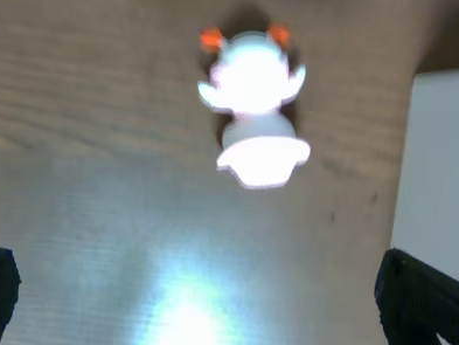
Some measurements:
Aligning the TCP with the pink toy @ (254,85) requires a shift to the right.
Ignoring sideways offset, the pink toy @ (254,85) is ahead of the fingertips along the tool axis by 0.181m.
